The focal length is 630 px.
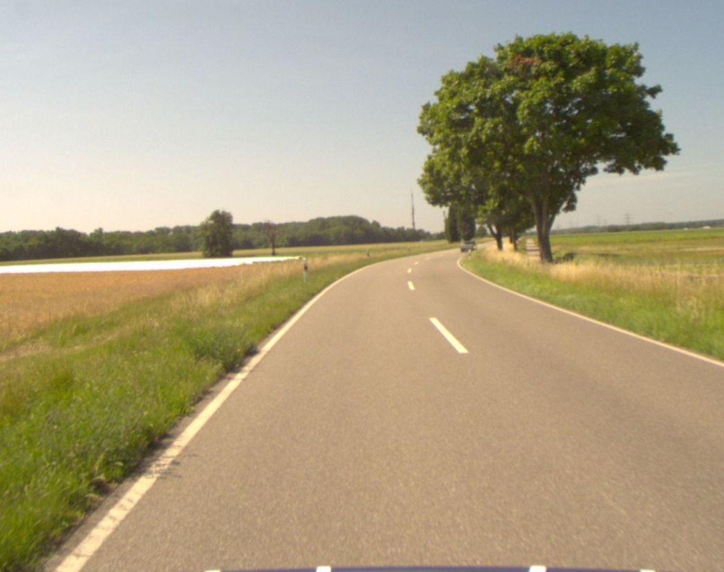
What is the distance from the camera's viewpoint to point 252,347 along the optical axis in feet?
33.0

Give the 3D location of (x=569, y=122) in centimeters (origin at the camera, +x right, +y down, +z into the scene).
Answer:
(883, -703, 2731)

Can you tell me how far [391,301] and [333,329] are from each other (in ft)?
17.6

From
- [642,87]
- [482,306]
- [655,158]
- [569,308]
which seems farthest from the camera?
[655,158]

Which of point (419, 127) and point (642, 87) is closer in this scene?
point (642, 87)

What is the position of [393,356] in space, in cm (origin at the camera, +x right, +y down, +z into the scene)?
(44, 100, 928)

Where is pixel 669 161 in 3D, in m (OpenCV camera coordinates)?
(13.19, -5.42, 27.91)

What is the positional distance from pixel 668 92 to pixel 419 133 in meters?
10.3

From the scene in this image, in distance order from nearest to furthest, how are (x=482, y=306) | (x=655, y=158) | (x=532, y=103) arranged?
(x=482, y=306) → (x=532, y=103) → (x=655, y=158)

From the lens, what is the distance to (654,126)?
25.0 m

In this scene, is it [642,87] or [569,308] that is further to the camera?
[642,87]

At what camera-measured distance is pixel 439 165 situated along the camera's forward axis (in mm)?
55690

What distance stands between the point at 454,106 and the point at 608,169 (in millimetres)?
9431

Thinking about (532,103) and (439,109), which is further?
(439,109)

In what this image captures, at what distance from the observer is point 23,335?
1613 centimetres

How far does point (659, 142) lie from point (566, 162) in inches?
146

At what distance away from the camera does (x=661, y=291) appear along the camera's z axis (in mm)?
14349

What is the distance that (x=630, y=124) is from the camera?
26.3 metres

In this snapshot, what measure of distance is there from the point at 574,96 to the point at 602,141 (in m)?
2.30

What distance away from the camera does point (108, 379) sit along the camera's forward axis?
846 centimetres

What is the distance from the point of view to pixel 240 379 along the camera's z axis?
7.90 m

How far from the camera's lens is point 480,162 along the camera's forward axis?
32743 millimetres

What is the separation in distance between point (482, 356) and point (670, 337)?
290 cm
